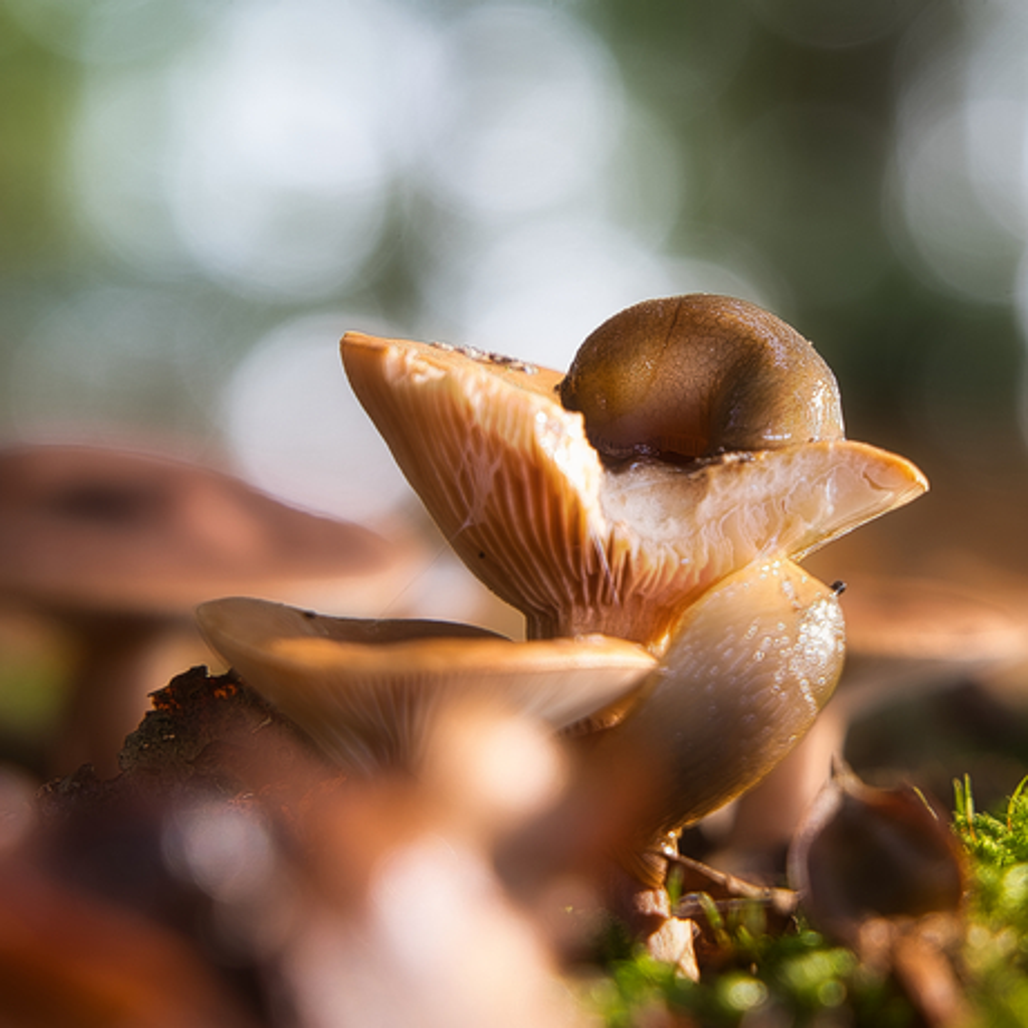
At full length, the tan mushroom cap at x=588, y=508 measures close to 53 millimetres.
